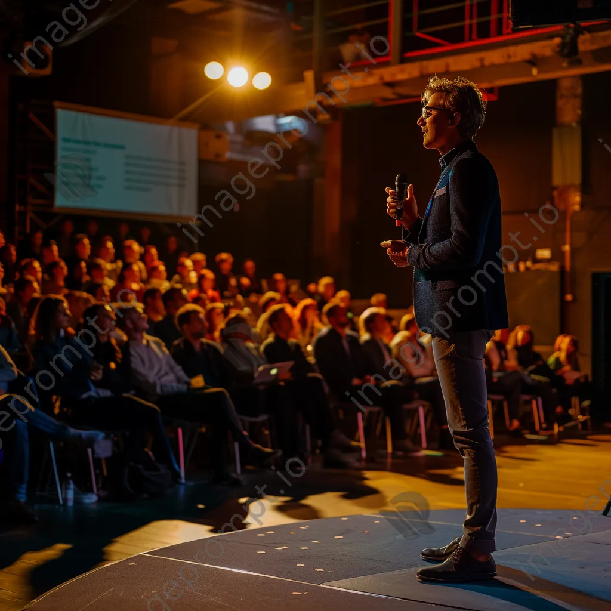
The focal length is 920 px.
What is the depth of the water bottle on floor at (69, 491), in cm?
532.4
